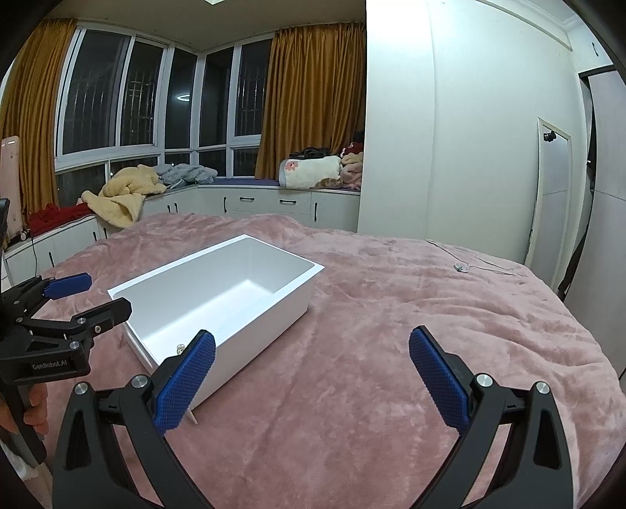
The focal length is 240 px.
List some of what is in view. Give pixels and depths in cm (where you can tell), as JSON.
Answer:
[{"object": "white cable", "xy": [470, 266]}, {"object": "white wardrobe", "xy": [450, 137], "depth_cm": 105.8}]

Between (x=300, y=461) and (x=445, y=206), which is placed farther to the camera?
(x=445, y=206)

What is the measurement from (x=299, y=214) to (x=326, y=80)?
1.336 metres

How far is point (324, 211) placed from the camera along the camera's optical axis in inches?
67.58

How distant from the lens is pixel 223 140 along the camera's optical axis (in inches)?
93.50

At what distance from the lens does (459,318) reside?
1.380 feet

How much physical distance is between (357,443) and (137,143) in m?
2.696

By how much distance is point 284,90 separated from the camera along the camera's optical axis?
180.4cm

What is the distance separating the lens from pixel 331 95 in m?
1.804

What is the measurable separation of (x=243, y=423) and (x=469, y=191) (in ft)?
4.846

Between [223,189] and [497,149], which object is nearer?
[497,149]

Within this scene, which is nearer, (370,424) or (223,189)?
(370,424)

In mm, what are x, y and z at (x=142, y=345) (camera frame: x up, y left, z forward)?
(-87, 175, 189)

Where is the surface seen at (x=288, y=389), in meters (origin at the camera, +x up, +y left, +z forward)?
(-0.170, 0.032, 0.283)

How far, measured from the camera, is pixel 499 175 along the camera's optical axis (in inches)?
41.67

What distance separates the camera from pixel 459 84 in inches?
35.52

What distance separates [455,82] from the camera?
90.5 cm

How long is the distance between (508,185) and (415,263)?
1.113 meters
